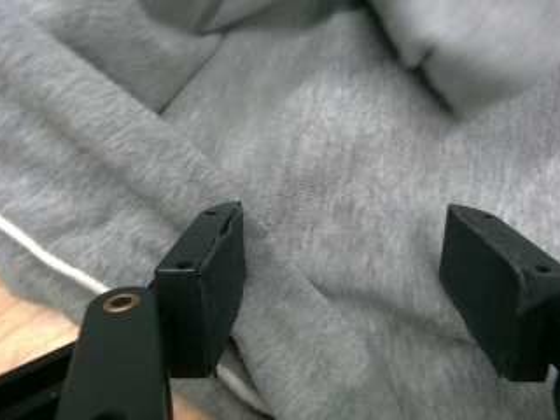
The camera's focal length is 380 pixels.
nearest to cam (the point at (517, 51)|the point at (65, 307)): The point at (65, 307).
camera depth of the point at (413, 37): 12 centimetres.
which farther the point at (434, 21) vs the point at (426, 251): The point at (434, 21).
the white drawstring at (23, 240) camera distance: 10 centimetres.
measured distance the point at (83, 154) to the white drawstring at (23, 240): 3 centimetres.
distance from the point at (65, 307) to the point at (434, 21): 13 centimetres.
